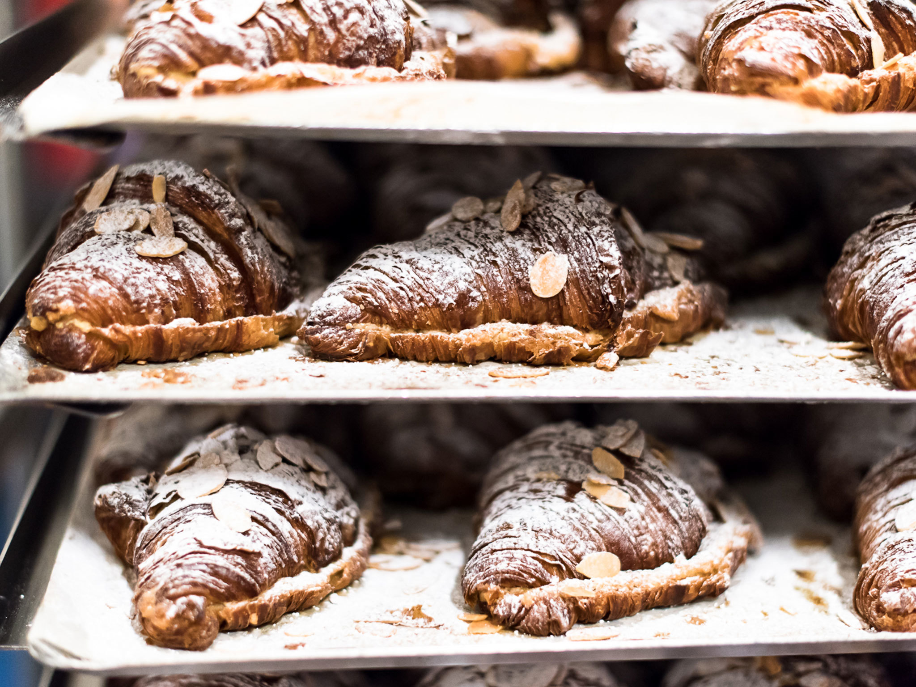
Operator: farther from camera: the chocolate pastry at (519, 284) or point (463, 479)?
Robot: Point (463, 479)
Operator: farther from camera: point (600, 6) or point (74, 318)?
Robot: Point (600, 6)
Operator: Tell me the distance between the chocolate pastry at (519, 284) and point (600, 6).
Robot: 19.5 centimeters
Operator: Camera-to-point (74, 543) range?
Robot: 47.1 centimeters
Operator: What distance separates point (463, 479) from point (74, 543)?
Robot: 17.8 centimeters
